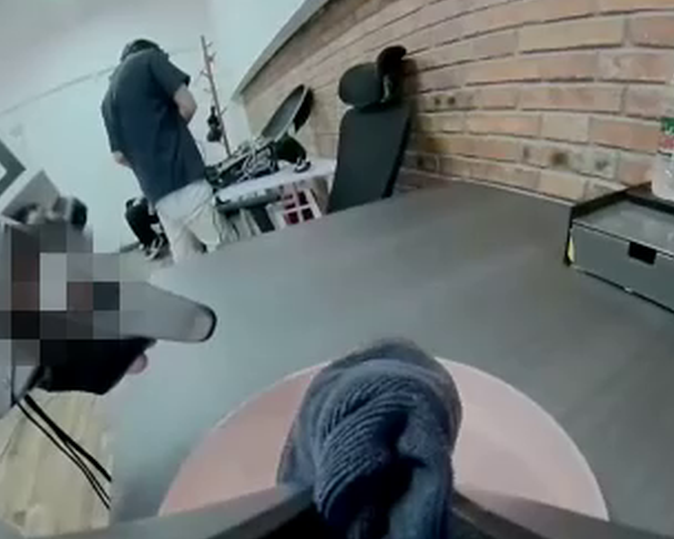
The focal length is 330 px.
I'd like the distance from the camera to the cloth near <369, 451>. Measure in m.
Estimated at 0.082 meters.
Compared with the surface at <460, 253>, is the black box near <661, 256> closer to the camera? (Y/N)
Y
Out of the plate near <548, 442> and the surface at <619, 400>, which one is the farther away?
Looks like the surface at <619, 400>.
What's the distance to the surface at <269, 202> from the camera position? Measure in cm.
Roughly 133.1 centimeters.
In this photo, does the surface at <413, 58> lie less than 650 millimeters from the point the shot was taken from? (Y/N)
N
